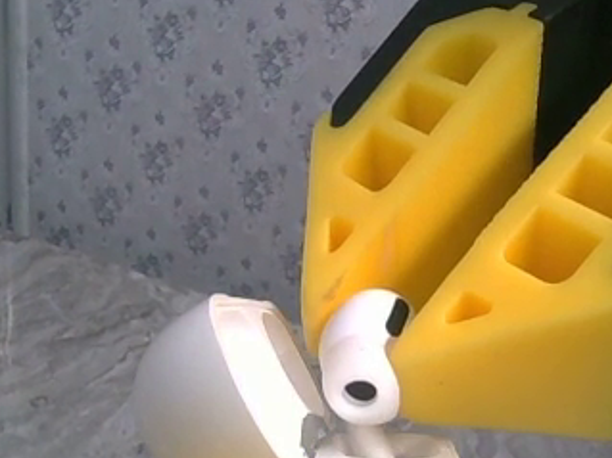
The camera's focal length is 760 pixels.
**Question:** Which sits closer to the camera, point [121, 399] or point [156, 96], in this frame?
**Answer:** Point [121, 399], it seems.

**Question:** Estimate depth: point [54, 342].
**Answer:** 25.3 in from the camera.

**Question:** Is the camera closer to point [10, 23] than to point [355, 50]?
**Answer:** nope

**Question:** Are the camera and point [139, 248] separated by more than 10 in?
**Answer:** yep

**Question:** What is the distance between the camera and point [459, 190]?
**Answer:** Around 5.0 in.

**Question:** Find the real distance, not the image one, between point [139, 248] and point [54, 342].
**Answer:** Somewhere around 9.3 in.

